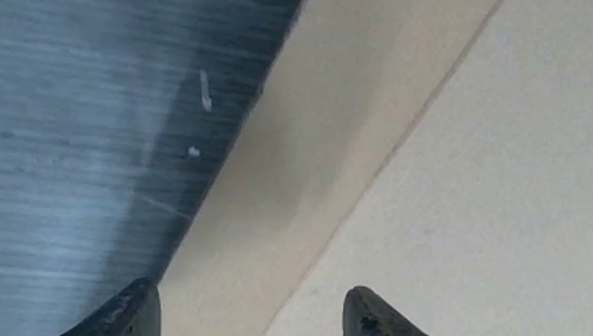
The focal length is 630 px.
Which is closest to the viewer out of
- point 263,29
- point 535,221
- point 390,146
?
point 263,29

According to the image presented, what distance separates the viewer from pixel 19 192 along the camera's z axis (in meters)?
0.159

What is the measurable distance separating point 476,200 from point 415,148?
0.031 m

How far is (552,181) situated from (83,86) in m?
0.139

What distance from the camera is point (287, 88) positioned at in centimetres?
15.8

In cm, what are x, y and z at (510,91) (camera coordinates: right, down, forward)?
(5.7, -2.0, 17.3)

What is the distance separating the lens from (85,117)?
151 mm

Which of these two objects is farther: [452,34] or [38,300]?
[38,300]

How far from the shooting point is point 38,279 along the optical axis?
17.7cm

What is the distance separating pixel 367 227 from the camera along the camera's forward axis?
192mm

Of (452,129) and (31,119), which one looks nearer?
(31,119)

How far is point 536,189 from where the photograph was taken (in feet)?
0.647

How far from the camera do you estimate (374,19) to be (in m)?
0.153

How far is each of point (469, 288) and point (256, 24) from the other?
0.124 m

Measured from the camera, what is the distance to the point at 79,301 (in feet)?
0.610

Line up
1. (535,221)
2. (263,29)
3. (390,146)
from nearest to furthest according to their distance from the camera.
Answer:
1. (263,29)
2. (390,146)
3. (535,221)

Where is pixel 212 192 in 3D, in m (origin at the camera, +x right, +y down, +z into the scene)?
(-0.023, 0.007, 0.172)

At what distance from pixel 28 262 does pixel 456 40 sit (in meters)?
0.129

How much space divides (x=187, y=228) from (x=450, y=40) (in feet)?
0.282

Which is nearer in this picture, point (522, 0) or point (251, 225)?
point (522, 0)

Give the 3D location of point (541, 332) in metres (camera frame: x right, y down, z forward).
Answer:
(0.093, 0.063, 0.243)

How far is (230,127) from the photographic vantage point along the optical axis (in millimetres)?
162

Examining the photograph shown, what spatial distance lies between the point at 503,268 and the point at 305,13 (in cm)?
11.8
